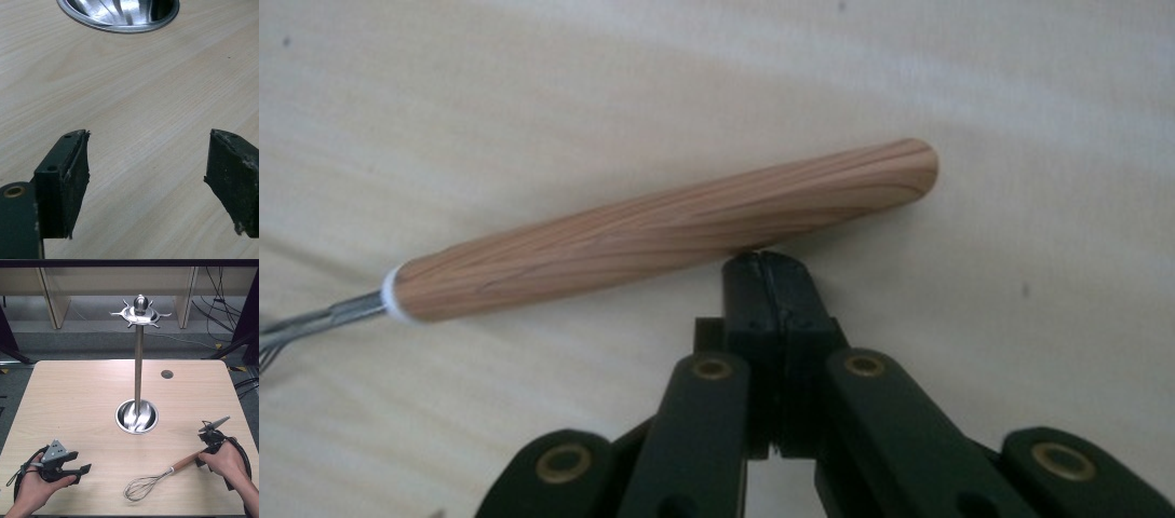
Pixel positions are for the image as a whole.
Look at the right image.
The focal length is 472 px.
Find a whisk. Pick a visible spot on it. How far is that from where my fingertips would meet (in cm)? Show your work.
Where the fingertips would meet: at (753, 286), depth ≈ 11.2 cm
Whisk: at (660, 231), depth ≈ 10.6 cm
Forward = object depth - fingertip depth = 10.6 - 11.2 = -0.6 cm
Right of the fingertips ≈ -2.2 cm
Down from the fingertips ≈ -1.3 cm
Total distance = √(forward² + right² + down²) = √((-0.6)² + (-2.2)² + (-1.3)²) = 2.6 cm
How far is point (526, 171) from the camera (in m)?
0.134
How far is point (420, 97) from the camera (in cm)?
13.9
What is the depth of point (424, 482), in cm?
16.5
